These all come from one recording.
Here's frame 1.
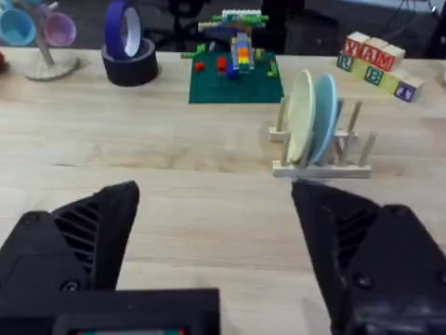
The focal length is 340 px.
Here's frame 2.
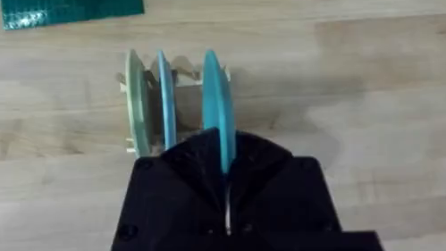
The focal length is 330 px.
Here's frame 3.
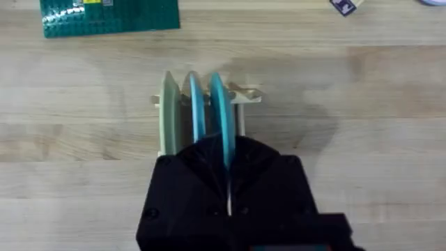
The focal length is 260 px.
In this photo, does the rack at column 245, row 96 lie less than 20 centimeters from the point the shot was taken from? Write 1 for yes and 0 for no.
0
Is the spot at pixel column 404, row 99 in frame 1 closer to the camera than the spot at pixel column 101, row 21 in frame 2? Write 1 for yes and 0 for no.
0
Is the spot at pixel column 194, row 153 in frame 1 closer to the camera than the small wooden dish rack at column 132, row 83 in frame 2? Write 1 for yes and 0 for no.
0
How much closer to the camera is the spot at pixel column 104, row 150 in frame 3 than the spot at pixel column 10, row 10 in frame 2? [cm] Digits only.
5.9
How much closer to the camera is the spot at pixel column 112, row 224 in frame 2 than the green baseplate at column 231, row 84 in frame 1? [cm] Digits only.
21.2
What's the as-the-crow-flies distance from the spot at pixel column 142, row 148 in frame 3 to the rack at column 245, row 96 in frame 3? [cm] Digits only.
14.3
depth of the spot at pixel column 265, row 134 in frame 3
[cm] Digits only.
32.3
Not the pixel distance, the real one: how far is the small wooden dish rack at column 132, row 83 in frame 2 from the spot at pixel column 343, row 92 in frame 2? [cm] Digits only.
26.3
